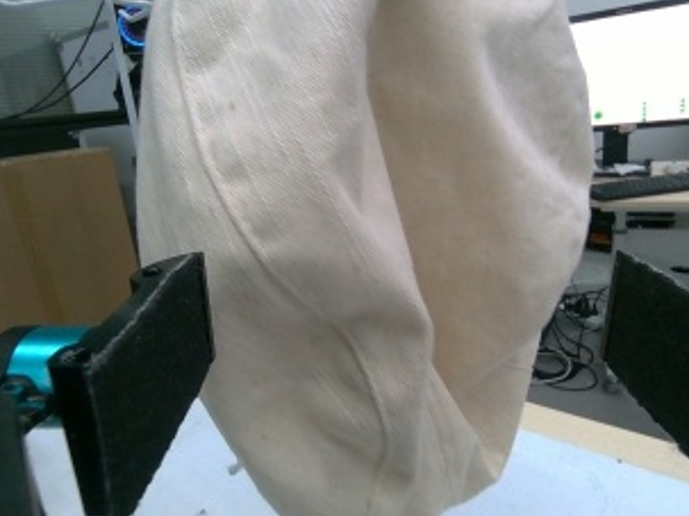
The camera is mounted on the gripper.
[INFO] the surface at column 644, row 151 observed depth: 8 feet
[INFO] the surface at column 26, row 82 observed depth: 8 feet
[INFO] the surface at column 123, row 232 observed depth: 7 feet
[INFO] the surface at column 5, row 276 observed depth: 6 feet
[INFO] the surface at column 67, row 62 observed depth: 8 feet
[INFO] the surface at column 98, row 264 observed depth: 6 feet
